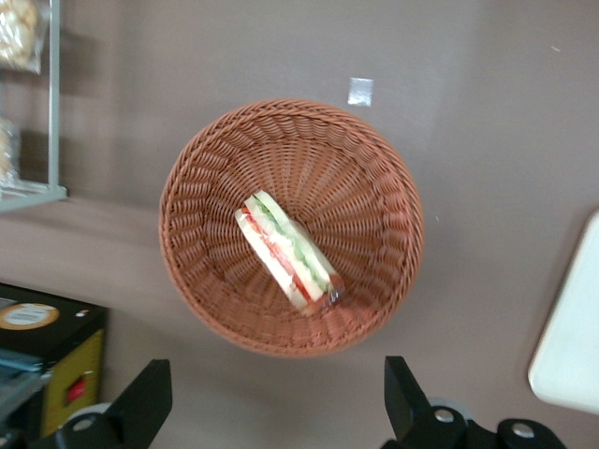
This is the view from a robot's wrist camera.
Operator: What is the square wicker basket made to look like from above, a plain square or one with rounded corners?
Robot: Neither; the basket is round.
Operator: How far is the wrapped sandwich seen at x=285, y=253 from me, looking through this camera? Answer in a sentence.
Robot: The depth at the wrapped sandwich seen at x=285, y=253 is 375 millimetres.
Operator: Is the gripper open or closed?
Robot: The gripper is open, with its two black fingers spread wide apart.
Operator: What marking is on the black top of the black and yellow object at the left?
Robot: It has a round label in orange and white.
